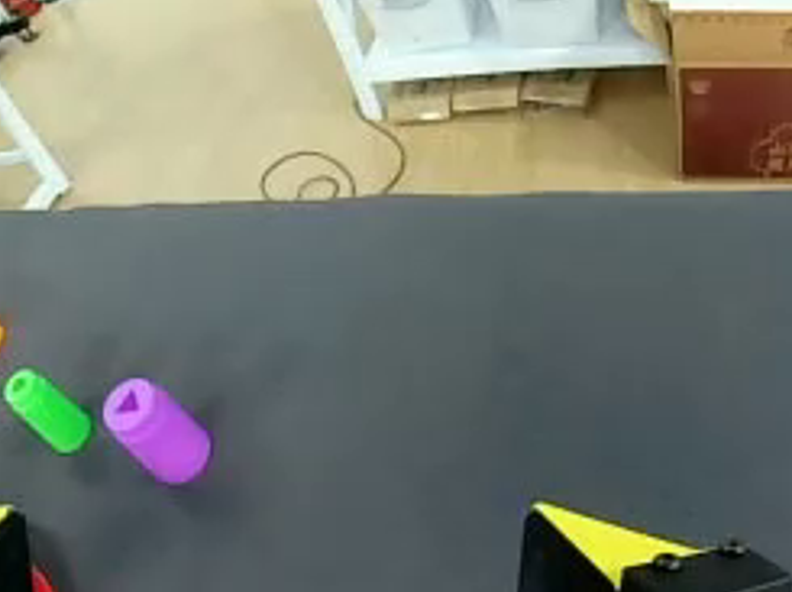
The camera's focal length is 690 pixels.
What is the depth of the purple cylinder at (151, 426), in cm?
36.2
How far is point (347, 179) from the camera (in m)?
1.734
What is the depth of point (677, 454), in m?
0.261
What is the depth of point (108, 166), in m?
2.264
